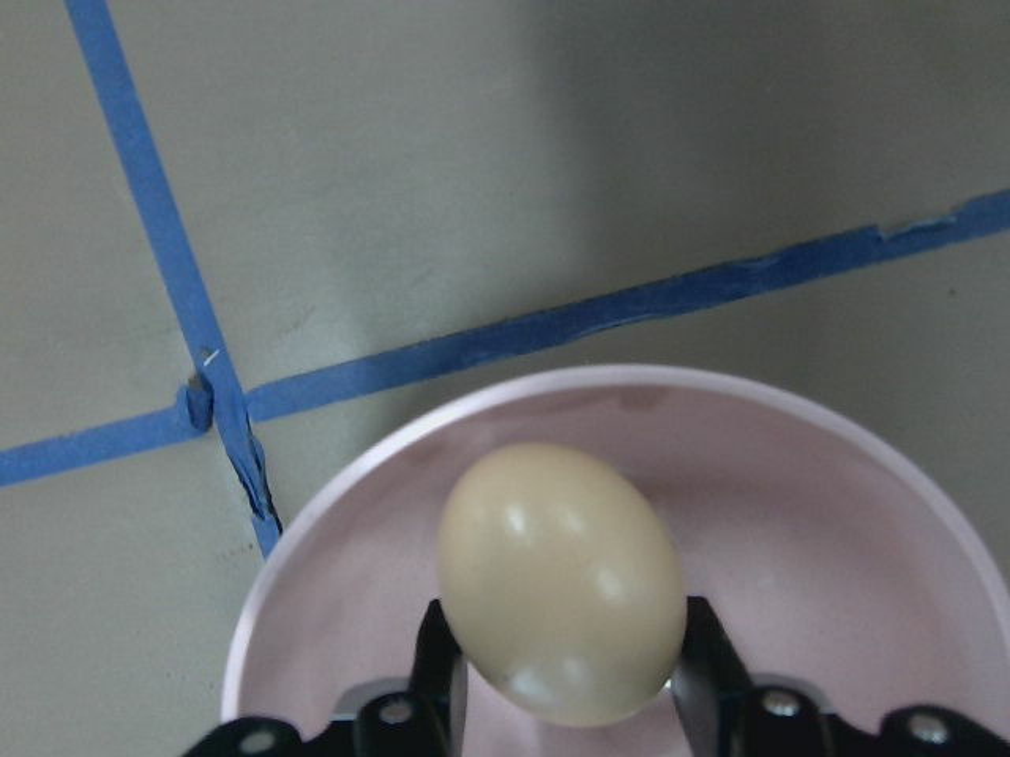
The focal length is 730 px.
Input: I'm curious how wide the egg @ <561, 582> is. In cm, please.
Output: 4.8 cm
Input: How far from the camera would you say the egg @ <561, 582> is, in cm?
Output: 13.3 cm
